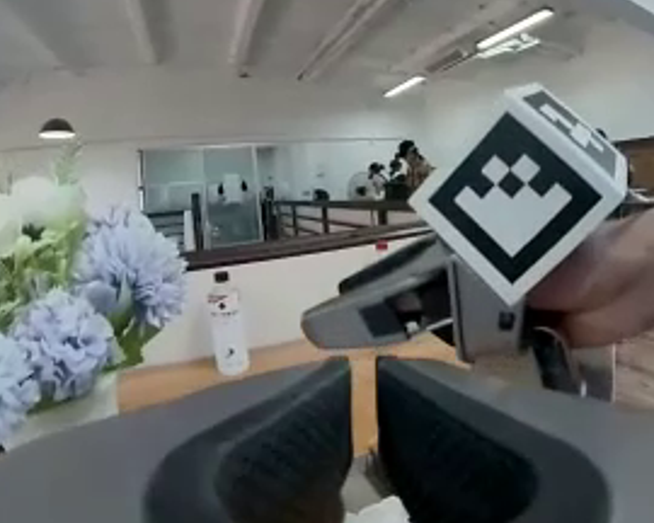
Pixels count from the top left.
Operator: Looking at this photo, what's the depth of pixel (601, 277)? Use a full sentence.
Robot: Pixel (601, 277) sits 145mm from the camera.
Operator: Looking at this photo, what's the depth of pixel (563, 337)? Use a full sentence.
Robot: Pixel (563, 337) sits 171mm from the camera.
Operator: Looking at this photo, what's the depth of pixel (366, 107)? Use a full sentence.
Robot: Pixel (366, 107) sits 6101mm from the camera.
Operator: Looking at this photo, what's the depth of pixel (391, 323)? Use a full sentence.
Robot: Pixel (391, 323) sits 206mm from the camera.
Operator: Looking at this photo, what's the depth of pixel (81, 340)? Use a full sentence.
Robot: Pixel (81, 340) sits 138mm from the camera.
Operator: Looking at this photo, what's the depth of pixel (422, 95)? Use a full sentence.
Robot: Pixel (422, 95) sits 6334mm from the camera.
